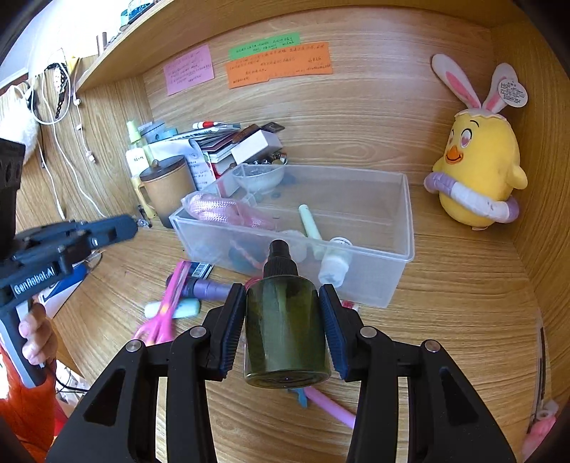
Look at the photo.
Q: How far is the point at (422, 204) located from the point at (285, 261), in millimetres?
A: Roughly 302 millimetres
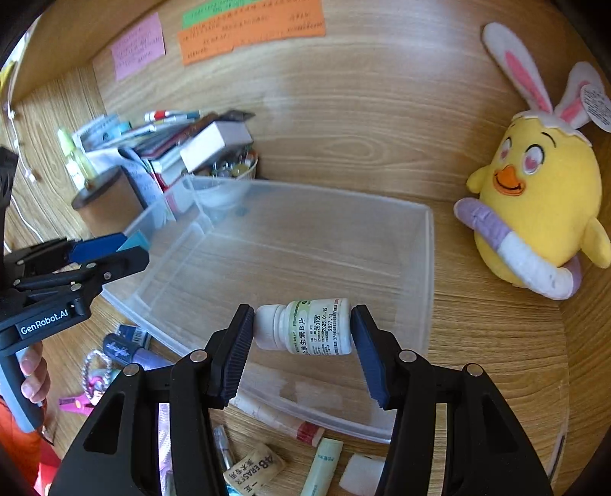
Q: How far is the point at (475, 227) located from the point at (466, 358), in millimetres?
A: Roughly 111 millimetres
